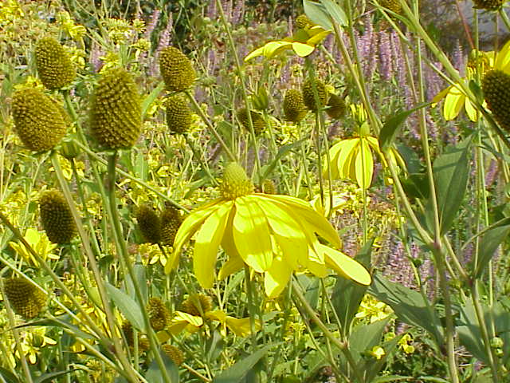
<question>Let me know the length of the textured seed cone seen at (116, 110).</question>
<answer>3.4cm</answer>
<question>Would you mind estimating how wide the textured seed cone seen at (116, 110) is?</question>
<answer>2.1cm</answer>
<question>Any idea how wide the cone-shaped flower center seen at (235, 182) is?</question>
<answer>1.4cm</answer>
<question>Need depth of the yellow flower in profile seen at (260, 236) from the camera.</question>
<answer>46.7cm</answer>
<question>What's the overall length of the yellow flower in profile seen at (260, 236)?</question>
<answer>8.7cm</answer>
